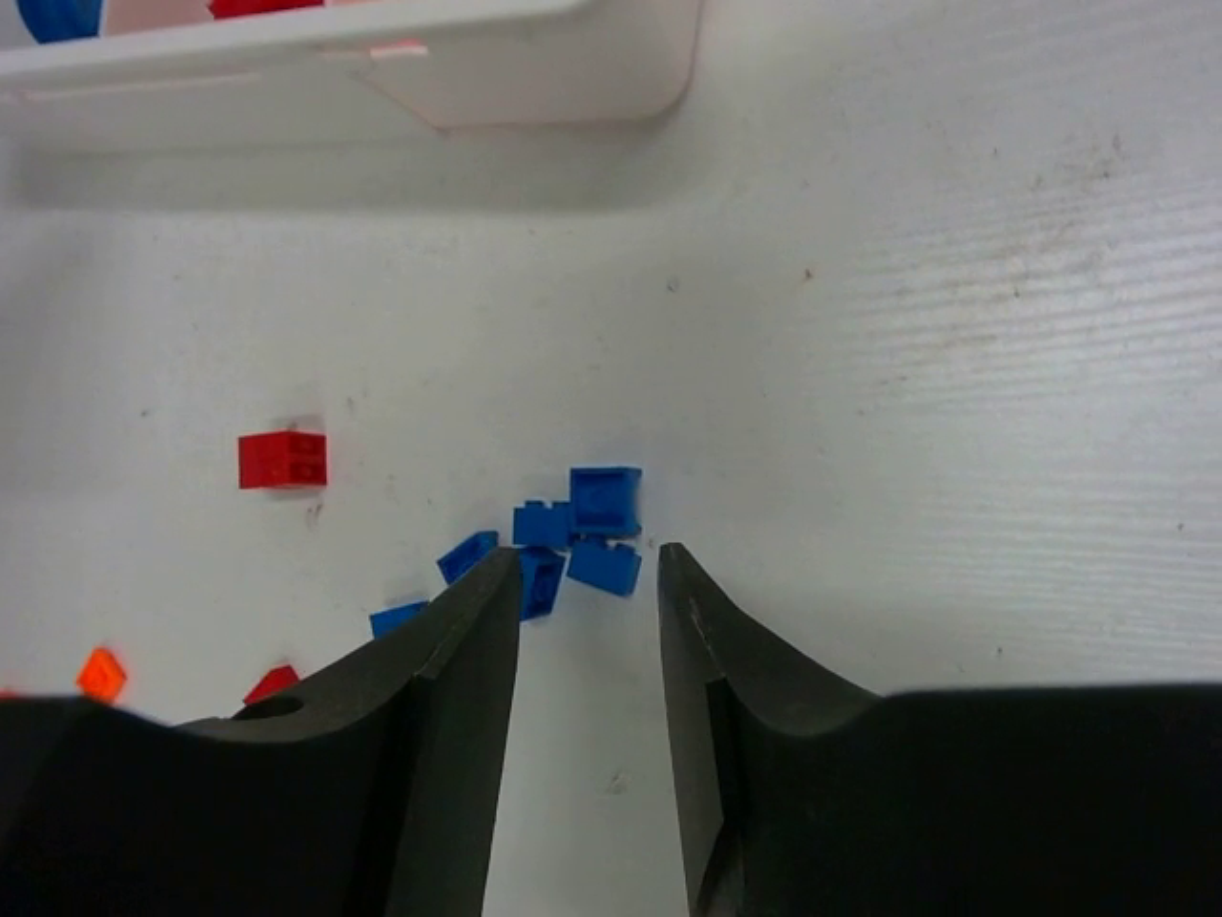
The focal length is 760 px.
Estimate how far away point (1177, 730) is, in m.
0.032
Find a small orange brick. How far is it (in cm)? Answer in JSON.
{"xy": [104, 677], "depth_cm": 26.0}
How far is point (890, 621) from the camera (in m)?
0.164
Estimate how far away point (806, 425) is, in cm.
17.3
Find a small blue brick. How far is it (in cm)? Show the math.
Pixel: (600, 495)
Edge pixels: (569, 501), (636, 501)
Apparent size = 636 - 569 = 67 px
Physical size ≈ 1.7 cm
Depth = focal length * physical size / apparent size = 760 * 1.7 / 67 = 19.3 cm
